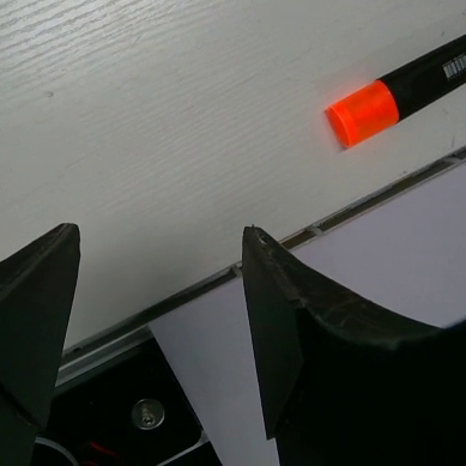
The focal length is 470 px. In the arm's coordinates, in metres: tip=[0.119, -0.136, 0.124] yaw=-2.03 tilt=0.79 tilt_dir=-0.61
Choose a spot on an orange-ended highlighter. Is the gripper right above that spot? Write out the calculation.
Orange-ended highlighter: at (404, 91)
Going straight down, the gripper lands at: (135, 190)
Offset right in the picture ≈ 0.148 m
Offset up in the picture ≈ 0.055 m
Picture right, in the arm's axes = (cos(yaw), sin(yaw)) = (cos(-2.03), sin(-2.03)) = (-0.443, -0.896)
Picture up, in the arm's axes = (-sin(yaw), cos(yaw)) = (0.896, -0.443)
Move = offset right × picture right + offset up × picture up = 0.148 × (-0.443, -0.896) + 0.055 × (0.896, -0.443) = (-0.016, -0.157) m
Goal = tip + move = (0.119, -0.136) + (-0.016, -0.157) = (0.103, -0.293) m
Length of the move = √((-0.016)² + (-0.157)²) = 0.158 m
Lined up (within 0.02 m)? 0.158 ≥ 0.02, so no
